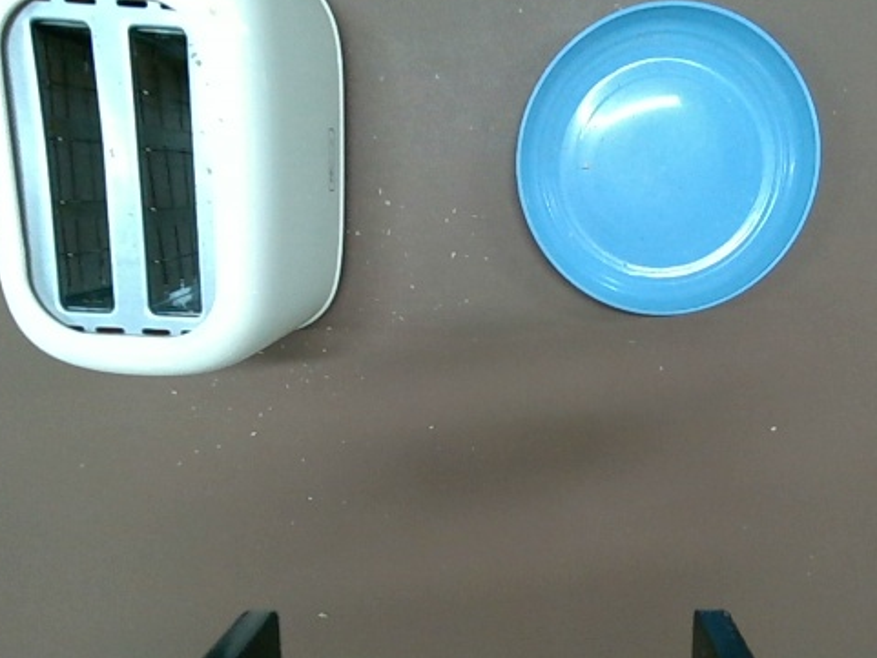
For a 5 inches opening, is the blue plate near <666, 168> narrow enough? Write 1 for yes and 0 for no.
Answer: 0
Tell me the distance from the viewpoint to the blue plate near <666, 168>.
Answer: Around 47.8 centimeters
